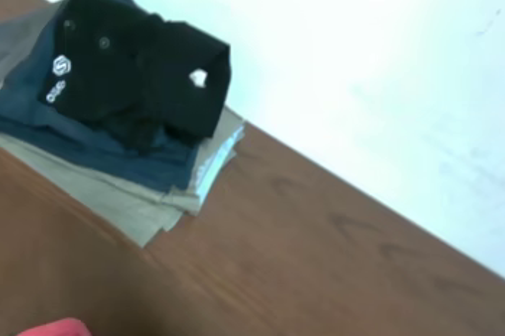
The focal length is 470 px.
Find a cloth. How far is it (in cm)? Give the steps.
Location: (121, 85)
Edge pixels: (54, 45), (221, 110)
Size in pixels = √((221 − 54)² + (110 − 45)²) = 179 px
Physical size ≈ 22.4 cm
Distance = focal length × physical size / size in pixels = 470 × 22.4 / 179 = 58.8 cm
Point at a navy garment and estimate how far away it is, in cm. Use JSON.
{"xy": [22, 118], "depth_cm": 53.9}
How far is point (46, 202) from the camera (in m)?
0.550
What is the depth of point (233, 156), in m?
0.719
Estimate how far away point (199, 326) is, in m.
0.533
